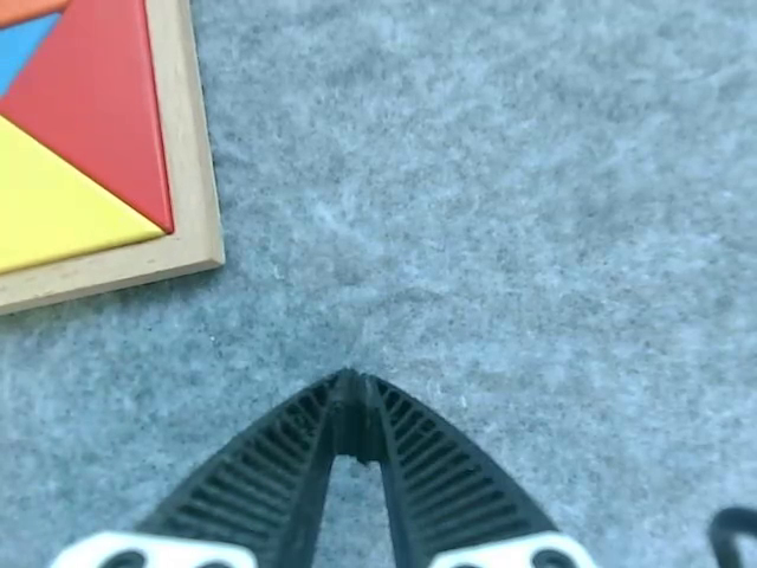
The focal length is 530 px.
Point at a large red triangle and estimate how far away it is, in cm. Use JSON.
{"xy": [83, 97], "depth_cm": 14.7}
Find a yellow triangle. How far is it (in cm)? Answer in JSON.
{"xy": [59, 215], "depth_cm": 14.2}
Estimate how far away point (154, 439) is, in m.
0.141
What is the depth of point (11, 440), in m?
0.145
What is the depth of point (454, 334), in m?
0.134
